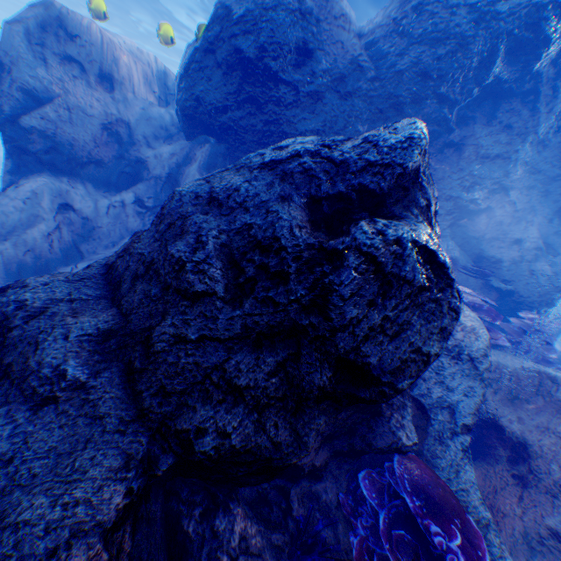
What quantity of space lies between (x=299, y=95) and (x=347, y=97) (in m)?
1.07

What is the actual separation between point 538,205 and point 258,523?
1037cm

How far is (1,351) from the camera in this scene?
7.35ft

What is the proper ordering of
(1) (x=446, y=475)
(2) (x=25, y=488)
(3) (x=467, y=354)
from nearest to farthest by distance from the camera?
1. (2) (x=25, y=488)
2. (1) (x=446, y=475)
3. (3) (x=467, y=354)

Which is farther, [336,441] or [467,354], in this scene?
[467,354]

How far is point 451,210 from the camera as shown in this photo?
735 cm

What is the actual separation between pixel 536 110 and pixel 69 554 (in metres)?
10.7

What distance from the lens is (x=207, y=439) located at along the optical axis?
5.80 feet

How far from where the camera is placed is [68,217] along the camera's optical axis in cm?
668

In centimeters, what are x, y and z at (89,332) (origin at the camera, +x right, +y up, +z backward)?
(-146, -40, -215)

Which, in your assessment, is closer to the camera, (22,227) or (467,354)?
(467,354)

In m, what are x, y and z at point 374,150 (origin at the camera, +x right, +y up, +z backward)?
(0.80, 1.10, -2.37)

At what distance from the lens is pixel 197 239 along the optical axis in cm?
216

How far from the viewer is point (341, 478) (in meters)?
3.20

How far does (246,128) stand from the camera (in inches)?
257

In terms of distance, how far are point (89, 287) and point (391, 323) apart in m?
2.70

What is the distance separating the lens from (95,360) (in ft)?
6.89

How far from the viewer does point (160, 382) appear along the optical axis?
1.92 meters

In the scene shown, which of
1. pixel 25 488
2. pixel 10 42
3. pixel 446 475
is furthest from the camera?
pixel 10 42

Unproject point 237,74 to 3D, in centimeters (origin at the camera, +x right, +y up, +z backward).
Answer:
(-89, 434, -589)

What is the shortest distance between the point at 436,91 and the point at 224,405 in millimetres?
7726

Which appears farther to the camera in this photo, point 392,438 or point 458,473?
point 458,473

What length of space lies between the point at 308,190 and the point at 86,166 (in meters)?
7.45
